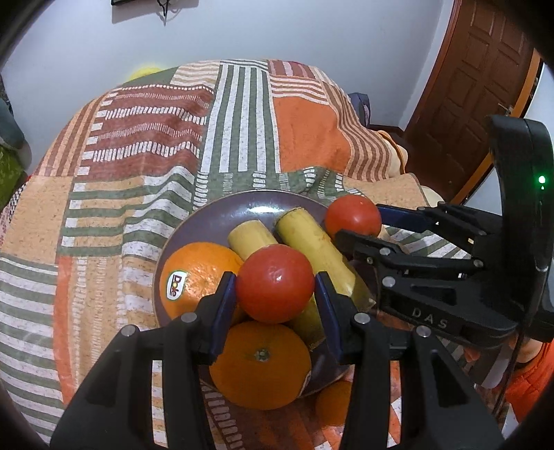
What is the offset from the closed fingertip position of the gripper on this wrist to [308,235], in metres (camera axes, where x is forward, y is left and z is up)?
(0.038, -0.025, 0.025)

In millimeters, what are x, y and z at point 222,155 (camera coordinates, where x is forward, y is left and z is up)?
(264, 72, 89)

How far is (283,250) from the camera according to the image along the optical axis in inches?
4.48

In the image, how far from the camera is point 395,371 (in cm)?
12.7

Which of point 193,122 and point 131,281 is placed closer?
point 131,281

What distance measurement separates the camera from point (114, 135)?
211 mm

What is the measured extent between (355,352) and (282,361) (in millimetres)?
57

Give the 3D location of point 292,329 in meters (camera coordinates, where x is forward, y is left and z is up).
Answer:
(0.132, -0.010, -0.072)

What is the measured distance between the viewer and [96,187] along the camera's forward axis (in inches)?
7.50

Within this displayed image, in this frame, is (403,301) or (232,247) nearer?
(403,301)

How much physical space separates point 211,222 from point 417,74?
85.81 inches

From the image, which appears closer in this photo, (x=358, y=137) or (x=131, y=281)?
(x=131, y=281)

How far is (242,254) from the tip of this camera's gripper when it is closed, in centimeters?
4.3

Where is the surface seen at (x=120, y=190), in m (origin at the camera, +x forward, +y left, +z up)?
(0.205, 0.190, 0.039)

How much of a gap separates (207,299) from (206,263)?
41 millimetres

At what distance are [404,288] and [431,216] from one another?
93mm

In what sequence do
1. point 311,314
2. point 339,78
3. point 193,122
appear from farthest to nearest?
point 339,78, point 193,122, point 311,314

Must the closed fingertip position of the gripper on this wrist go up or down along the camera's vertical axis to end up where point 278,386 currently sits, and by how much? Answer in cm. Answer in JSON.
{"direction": "down", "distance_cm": 5.6}

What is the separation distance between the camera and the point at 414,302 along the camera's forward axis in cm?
7.8

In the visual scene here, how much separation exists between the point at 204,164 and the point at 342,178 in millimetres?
198

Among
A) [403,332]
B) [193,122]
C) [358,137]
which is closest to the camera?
[403,332]

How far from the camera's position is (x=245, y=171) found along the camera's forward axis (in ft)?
0.839

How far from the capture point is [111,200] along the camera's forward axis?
197 mm

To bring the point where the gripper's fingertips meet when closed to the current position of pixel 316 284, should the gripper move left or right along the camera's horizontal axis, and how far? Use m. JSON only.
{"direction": "right", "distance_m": 0.021}

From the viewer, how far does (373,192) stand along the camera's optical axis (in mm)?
254

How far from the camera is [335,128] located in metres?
0.317

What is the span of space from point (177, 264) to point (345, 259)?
122 millimetres
